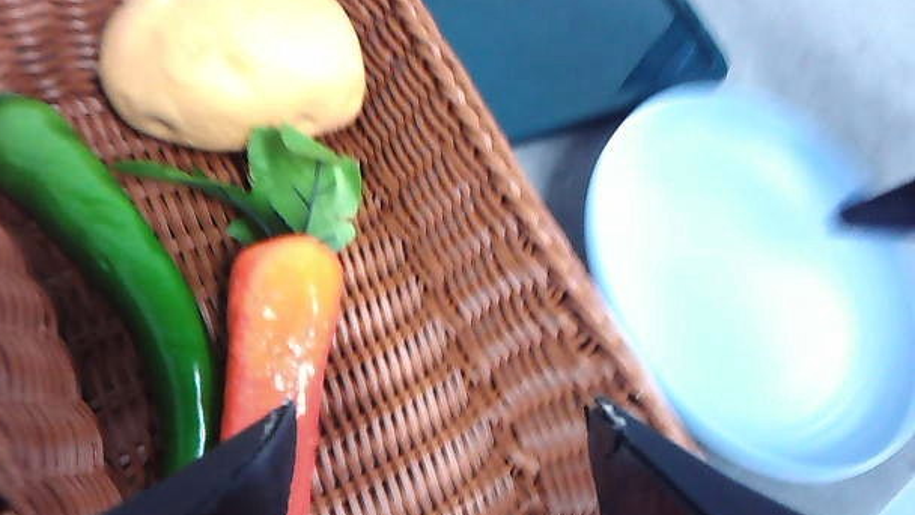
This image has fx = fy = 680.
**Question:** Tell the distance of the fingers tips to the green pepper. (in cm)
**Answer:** about 17.2 centimetres

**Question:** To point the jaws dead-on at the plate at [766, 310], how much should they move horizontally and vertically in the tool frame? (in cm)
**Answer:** right by 17.6 centimetres / down by 7.3 centimetres

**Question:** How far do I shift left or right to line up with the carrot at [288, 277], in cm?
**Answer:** left by 5.0 centimetres

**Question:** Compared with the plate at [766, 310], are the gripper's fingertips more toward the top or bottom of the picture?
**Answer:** bottom

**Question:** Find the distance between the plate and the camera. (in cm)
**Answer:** about 37.6 centimetres

